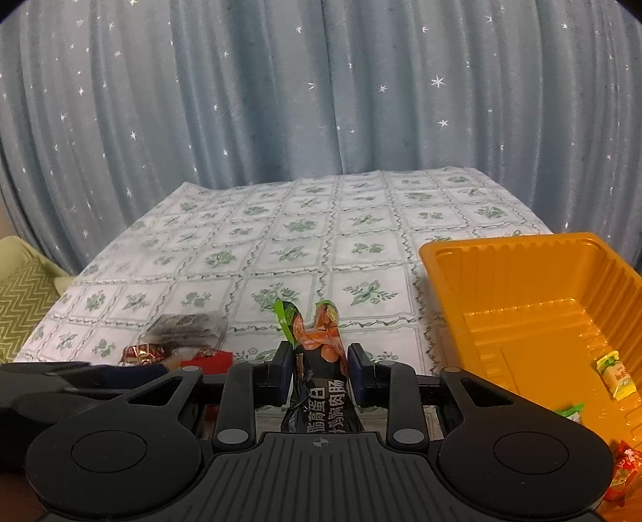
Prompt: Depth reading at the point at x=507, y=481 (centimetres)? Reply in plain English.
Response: It's about 3.8 cm away.

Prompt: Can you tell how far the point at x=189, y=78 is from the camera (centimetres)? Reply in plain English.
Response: I'd say 60.1 cm.

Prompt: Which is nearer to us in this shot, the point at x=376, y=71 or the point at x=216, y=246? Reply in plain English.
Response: the point at x=216, y=246

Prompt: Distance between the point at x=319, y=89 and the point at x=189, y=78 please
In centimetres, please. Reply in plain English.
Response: I'd say 35.1 cm.

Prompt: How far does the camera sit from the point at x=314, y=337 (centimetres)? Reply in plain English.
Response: It's 14.4 cm away.

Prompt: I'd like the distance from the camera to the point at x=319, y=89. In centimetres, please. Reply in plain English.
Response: Close to 58.1 cm.

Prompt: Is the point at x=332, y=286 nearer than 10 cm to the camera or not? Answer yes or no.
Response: No

